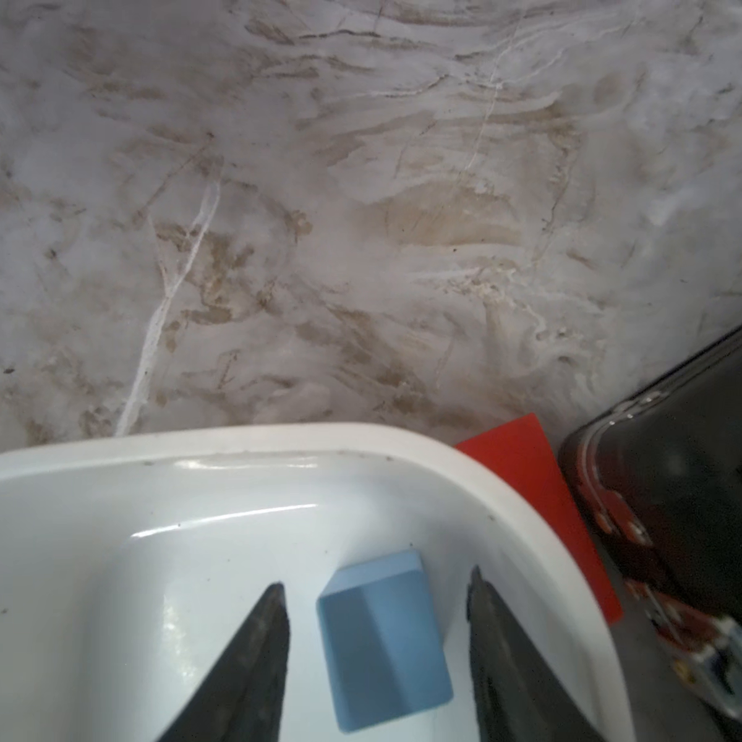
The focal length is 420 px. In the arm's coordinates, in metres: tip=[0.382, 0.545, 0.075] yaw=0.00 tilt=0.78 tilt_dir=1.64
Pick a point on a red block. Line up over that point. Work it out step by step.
Red block: at (522, 463)
Going straight down, the gripper lands at: (386, 593)
Offset right in the image ≈ 0.042 m
Offset up in the image ≈ 0.033 m
Image right, in the arm's axes = (cos(yaw), sin(yaw)) = (cos(0.00), sin(0.00)) = (1.000, 0.000)
Image up, in the arm's axes = (-sin(yaw), cos(yaw)) = (0.000, 1.000)
Move = offset right * image right + offset up * image up = 0.042 * (1.000, 0.000) + 0.033 * (0.000, 1.000) = (0.042, 0.033) m
Target = tip + move = (0.382, 0.545) + (0.042, 0.033) = (0.424, 0.578) m
Distance to move = sqrt(0.042^2 + 0.033^2) = 0.053 m
Lined up already (within 0.02 m)? 0.053 >= 0.02, so no
